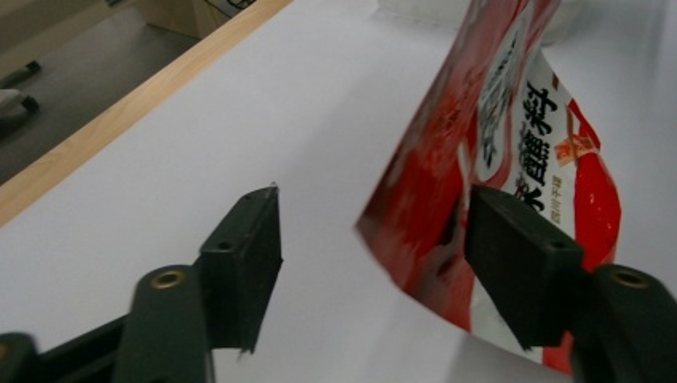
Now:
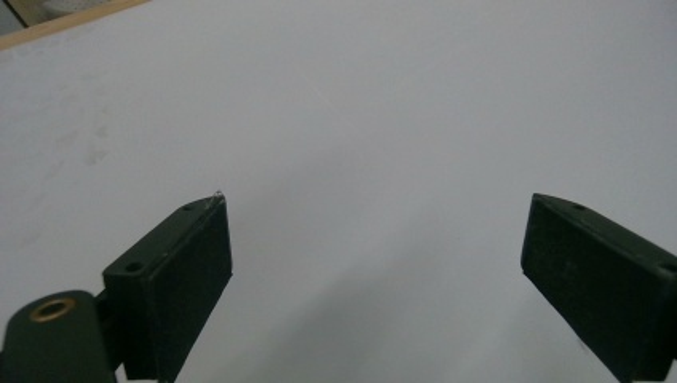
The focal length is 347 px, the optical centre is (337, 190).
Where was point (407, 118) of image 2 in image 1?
[305, 337]
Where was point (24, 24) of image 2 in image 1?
out of view
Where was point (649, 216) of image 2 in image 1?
out of view
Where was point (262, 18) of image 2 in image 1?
[135, 221]
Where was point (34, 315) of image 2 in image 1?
on the gripper
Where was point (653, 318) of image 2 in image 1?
on the gripper
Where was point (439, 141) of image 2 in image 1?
[340, 360]
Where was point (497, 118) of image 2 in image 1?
[386, 310]
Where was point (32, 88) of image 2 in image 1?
out of view
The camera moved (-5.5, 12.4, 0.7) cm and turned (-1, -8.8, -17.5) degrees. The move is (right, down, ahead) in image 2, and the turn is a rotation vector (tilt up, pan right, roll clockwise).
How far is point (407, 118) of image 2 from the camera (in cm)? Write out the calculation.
Match in image 1: (305, 337)
Lens distortion: small
Corrected for the turn = (305, 337) rotated by (1, 8.8, 17.5) degrees = (317, 320)
Disparity in y = 320 − 118 = 202 px
Pixels from centre = 320 − 190 = 130 px
Depth = (focal length × move down − pixels from centre × move ahead) ÷ disparity = (347 × 12.4 − 130 × 0.7) ÷ 202 = (4302.8 − 91) ÷ 202 = 4211.8 ÷ 202 = 20.9 cm
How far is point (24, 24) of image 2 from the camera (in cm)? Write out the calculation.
Match in image 1: out of view, so can't triangulate
Depth by eye ≈ 102.4 cm
